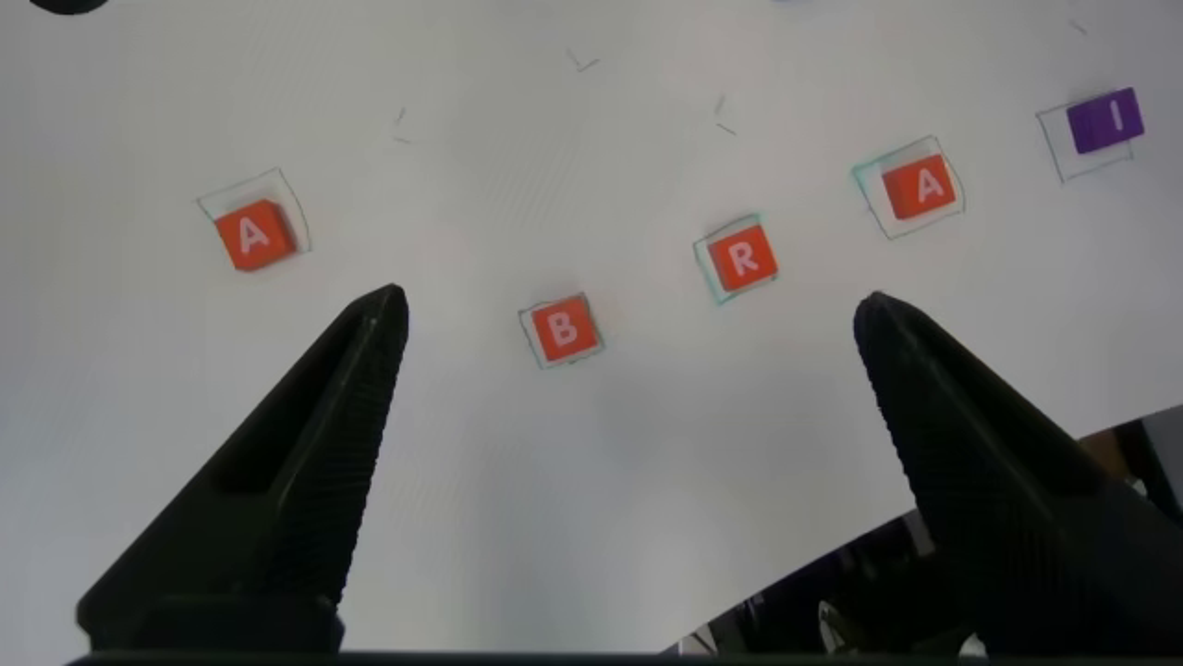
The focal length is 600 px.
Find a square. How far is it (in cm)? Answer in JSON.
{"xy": [561, 330], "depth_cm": 33.2}
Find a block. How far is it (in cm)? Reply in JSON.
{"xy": [252, 230], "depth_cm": 31.9}
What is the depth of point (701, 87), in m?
0.346
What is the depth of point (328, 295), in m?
0.337
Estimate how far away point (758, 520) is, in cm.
35.7
